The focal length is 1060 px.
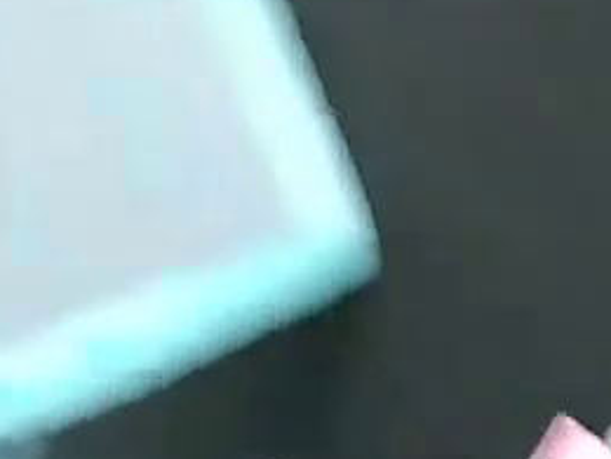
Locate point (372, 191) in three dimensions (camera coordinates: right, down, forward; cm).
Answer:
(2.1, -1.2, 33.7)

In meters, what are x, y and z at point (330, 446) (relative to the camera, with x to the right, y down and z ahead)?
(0.007, 0.061, 0.299)

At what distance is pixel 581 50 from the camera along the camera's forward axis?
0.367 m

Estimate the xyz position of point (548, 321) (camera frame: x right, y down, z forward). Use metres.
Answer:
(0.074, 0.028, 0.321)

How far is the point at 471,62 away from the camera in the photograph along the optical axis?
36.1 centimetres

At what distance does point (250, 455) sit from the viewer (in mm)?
296

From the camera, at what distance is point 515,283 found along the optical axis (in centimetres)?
32.6

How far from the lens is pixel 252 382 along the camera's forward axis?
306mm

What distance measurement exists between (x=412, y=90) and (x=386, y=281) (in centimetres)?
7.0

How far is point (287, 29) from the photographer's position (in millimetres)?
362

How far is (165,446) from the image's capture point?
296 millimetres

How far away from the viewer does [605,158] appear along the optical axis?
1.141 ft

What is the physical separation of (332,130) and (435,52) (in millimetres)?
48

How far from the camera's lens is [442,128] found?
34.9 centimetres
